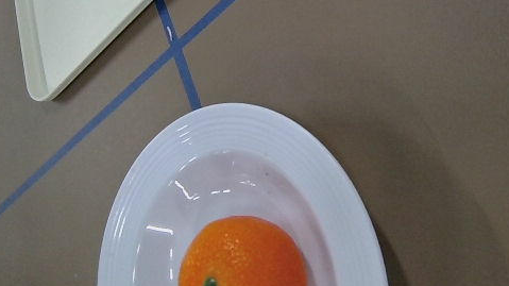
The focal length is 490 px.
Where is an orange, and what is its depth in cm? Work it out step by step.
Pixel: (242, 283)
Edges: (180, 273), (305, 273)
Size in pixels = 305 - 180 = 125 px
Physical size: about 7.2 cm
Distance = focal length * physical size / size in pixels = 490 * 7.2 / 125 = 28.2 cm
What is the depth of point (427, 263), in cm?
25.8
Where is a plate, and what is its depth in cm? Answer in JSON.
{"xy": [228, 158], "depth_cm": 31.6}
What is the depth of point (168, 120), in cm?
39.7
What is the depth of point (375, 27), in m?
0.303
